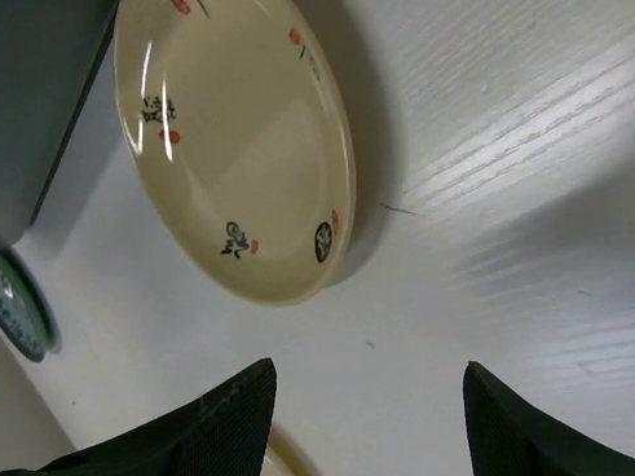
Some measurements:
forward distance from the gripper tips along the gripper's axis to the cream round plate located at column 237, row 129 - 12.8 cm
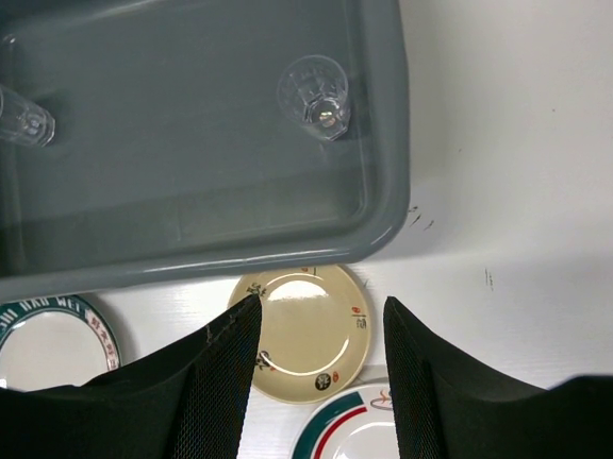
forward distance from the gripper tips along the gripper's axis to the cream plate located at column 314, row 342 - 12.3 cm
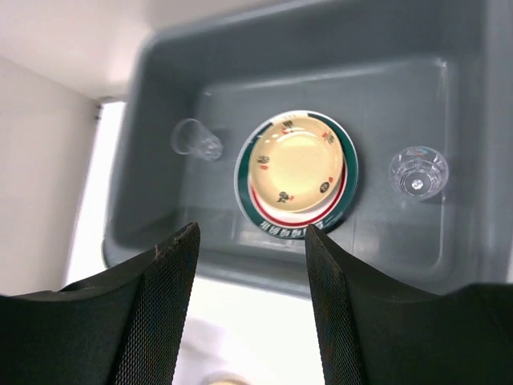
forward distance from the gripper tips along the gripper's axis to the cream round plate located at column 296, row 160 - 27.3 cm
